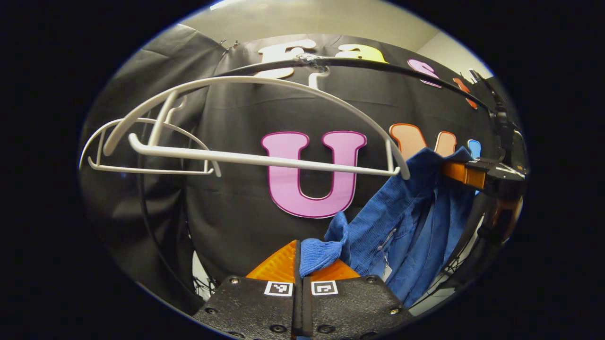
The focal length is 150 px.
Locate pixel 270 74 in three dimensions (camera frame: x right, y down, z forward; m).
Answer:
(-0.116, -0.401, 0.435)

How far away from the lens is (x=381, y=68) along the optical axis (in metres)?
0.130

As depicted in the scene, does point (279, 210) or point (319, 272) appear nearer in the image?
point (319, 272)

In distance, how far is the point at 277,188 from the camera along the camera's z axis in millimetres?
401

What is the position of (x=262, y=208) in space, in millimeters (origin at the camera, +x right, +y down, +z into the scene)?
(-112, 117, 402)

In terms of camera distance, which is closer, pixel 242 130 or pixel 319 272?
pixel 319 272

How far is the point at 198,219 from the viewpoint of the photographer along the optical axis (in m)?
0.435

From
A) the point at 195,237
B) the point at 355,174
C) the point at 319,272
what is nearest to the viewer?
the point at 319,272

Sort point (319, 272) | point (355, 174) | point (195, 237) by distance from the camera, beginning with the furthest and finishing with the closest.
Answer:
point (195, 237)
point (355, 174)
point (319, 272)

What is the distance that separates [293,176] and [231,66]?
0.672 meters

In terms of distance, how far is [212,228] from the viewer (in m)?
0.428

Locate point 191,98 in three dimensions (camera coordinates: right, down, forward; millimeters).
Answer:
(-453, -341, 423)

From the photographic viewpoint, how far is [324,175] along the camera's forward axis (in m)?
0.390

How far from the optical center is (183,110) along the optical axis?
39.9cm

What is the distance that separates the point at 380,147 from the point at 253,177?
1.208 feet

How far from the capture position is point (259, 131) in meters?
0.435

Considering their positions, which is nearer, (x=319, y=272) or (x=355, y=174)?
(x=319, y=272)

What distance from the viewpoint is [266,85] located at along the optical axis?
0.442m

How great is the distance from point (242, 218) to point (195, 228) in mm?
242

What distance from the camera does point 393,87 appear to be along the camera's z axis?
0.373 m

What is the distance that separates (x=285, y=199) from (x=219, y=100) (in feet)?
1.654

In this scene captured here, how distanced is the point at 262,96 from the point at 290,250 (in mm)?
512

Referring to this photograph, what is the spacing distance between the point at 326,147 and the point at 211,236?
51.3 centimetres
